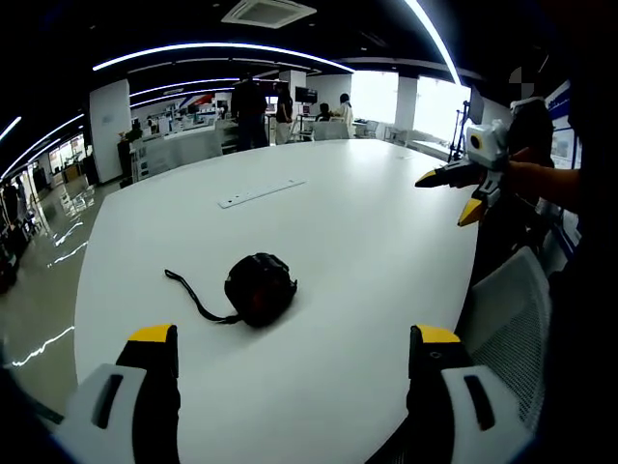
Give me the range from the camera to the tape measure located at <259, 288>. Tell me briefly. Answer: The tape measure located at <259, 288> sits 22.9 centimeters from the camera.
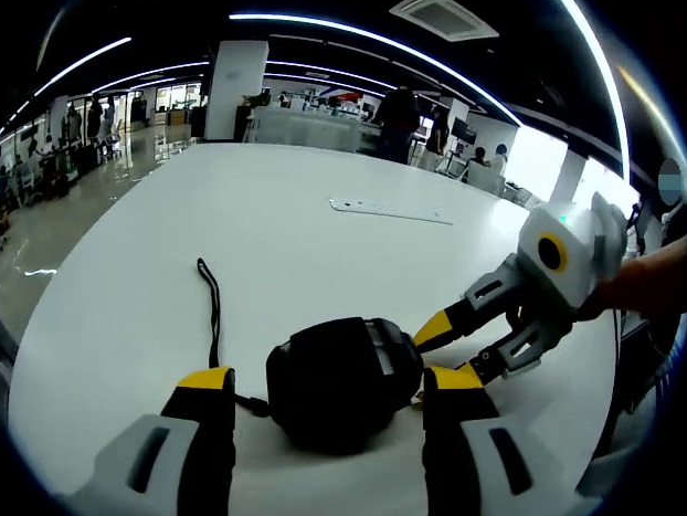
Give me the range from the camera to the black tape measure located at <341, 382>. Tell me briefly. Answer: The black tape measure located at <341, 382> sits 8.9 centimeters from the camera.
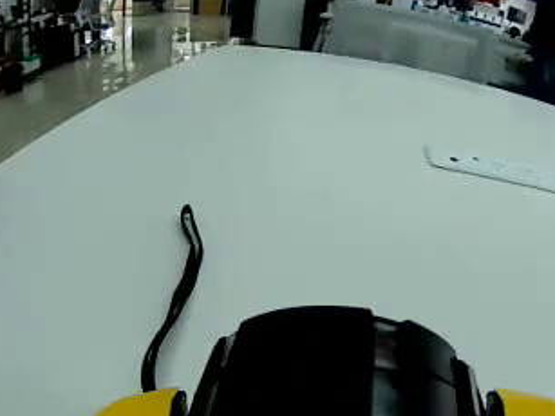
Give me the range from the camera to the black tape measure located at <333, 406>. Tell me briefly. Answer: The black tape measure located at <333, 406> sits 7.1 centimeters from the camera.
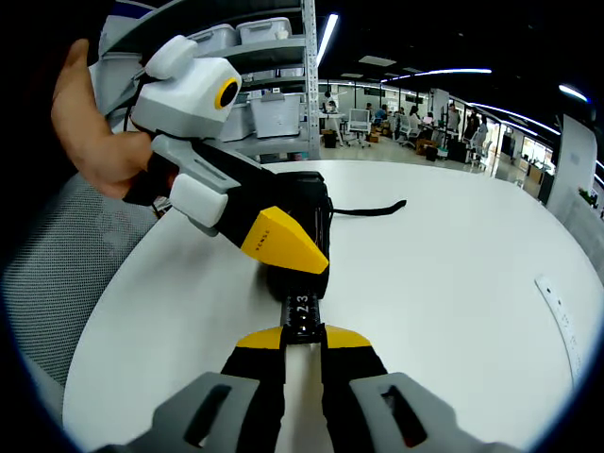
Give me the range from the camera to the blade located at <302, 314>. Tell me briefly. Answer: The blade located at <302, 314> sits 12.2 centimeters from the camera.
